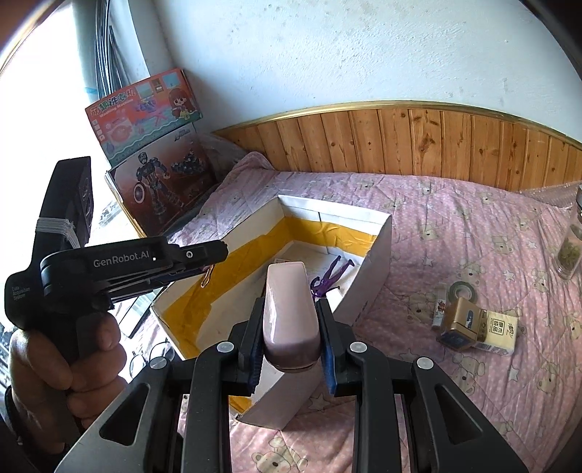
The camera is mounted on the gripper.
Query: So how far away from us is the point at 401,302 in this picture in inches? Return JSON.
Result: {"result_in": 12.2}
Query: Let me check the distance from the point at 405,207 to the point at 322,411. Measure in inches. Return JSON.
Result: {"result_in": 18.0}
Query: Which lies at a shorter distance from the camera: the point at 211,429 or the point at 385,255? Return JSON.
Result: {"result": "point at 211,429"}
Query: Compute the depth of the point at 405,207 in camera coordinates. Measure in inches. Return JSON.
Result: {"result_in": 18.8}
